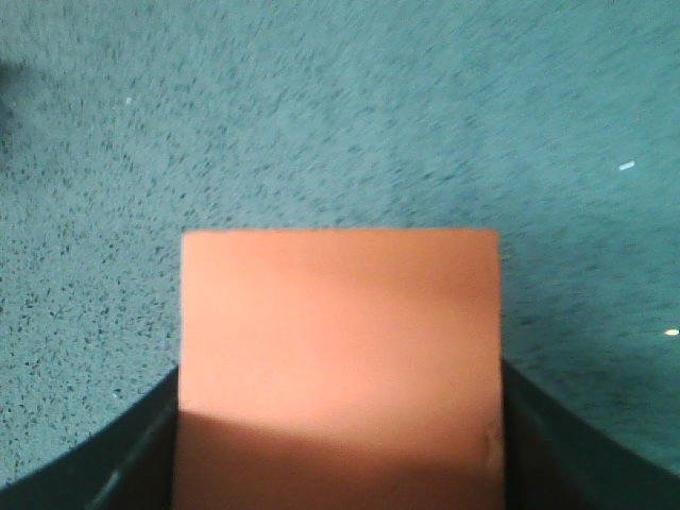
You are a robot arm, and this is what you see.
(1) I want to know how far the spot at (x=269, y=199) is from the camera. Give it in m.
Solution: 0.253
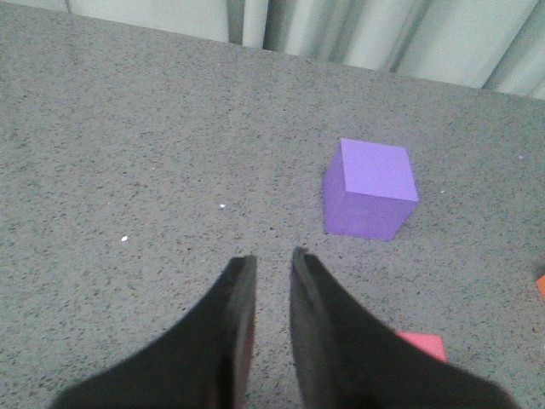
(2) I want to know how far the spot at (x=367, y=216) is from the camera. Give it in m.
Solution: 0.353
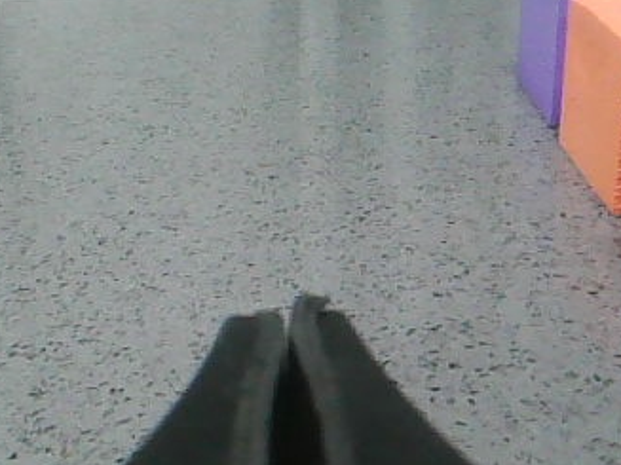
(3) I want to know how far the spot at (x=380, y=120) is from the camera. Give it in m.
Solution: 0.407
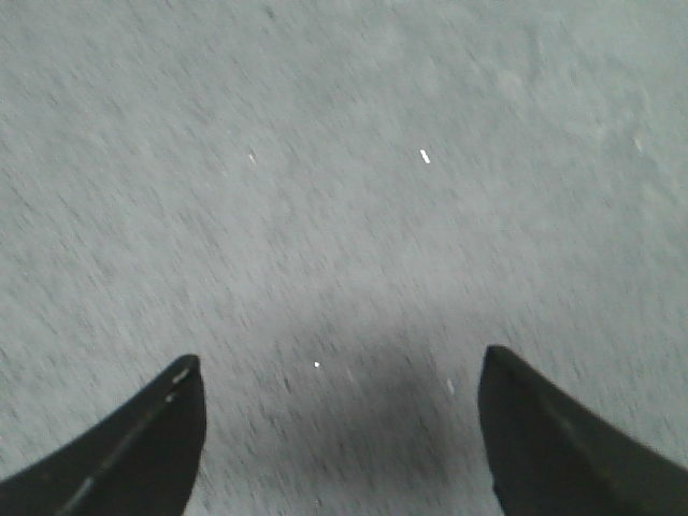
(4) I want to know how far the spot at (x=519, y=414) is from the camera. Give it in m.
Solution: 0.093
